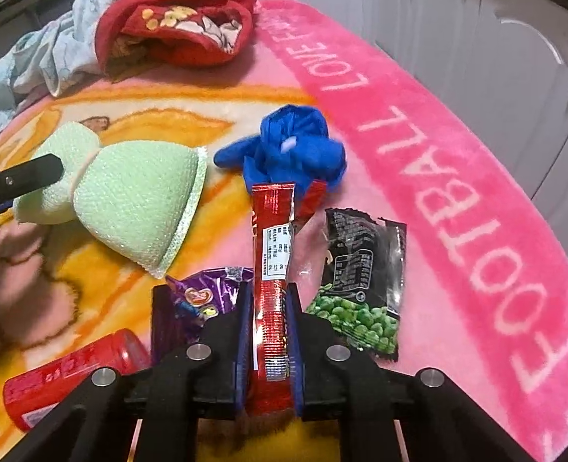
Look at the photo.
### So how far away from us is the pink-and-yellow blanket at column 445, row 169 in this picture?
about 7.9 in

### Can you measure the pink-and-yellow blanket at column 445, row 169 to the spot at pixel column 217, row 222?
about 6.5 in

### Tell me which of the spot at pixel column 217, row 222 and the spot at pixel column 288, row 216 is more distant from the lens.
the spot at pixel column 217, row 222

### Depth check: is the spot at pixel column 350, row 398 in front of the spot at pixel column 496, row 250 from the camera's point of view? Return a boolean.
true

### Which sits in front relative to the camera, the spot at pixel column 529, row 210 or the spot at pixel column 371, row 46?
the spot at pixel column 529, row 210

